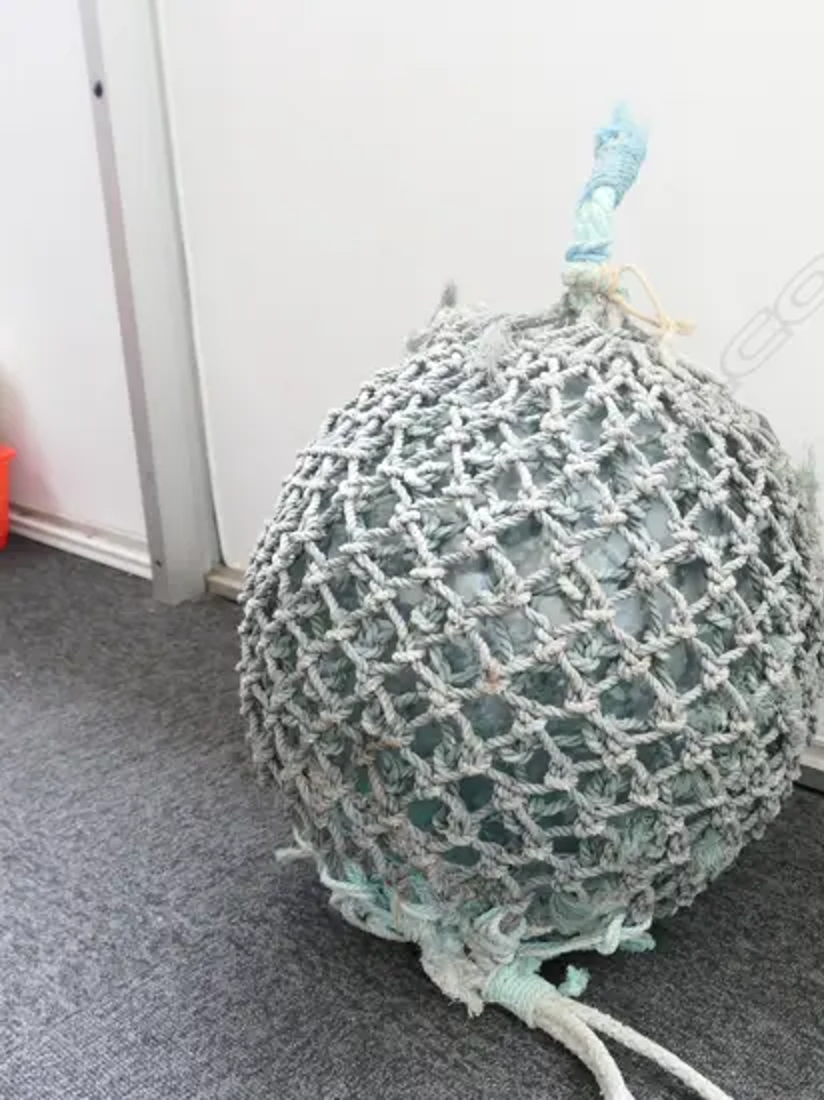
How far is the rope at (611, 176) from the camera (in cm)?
95.0
